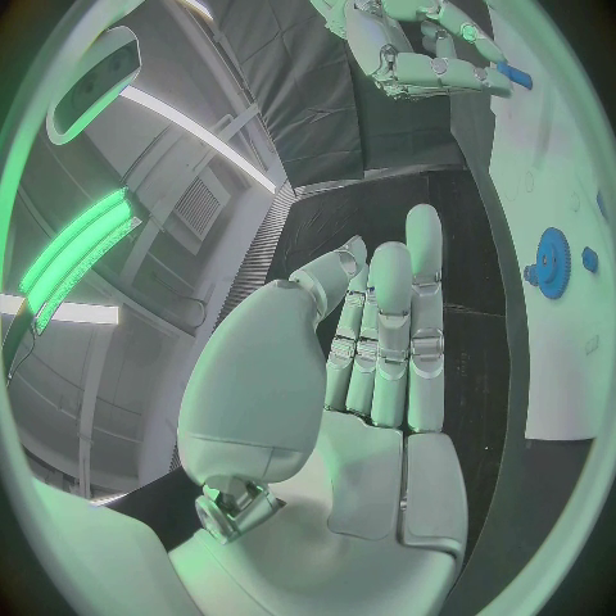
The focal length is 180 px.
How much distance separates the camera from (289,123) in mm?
1081

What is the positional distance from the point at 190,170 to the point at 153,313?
1314mm

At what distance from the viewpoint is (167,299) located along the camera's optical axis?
141.9 centimetres

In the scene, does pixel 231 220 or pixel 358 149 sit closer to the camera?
pixel 358 149

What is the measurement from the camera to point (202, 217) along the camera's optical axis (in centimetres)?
165.4

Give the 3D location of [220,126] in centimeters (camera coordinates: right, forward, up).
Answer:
(-135.0, 183.7, 216.9)

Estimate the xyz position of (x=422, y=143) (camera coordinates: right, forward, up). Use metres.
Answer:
(0.730, 0.805, 0.871)

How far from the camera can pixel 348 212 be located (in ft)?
3.67

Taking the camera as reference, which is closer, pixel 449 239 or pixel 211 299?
pixel 449 239

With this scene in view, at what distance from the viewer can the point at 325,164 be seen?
1247 millimetres

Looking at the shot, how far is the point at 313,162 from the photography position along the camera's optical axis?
1.27m

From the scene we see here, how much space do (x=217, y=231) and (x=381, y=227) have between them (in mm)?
1736

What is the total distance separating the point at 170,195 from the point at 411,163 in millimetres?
2231

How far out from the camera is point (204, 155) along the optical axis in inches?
60.40

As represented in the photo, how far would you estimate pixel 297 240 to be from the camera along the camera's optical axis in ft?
4.17

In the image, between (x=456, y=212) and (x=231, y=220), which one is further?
(x=231, y=220)

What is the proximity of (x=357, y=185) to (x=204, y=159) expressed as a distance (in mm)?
1759
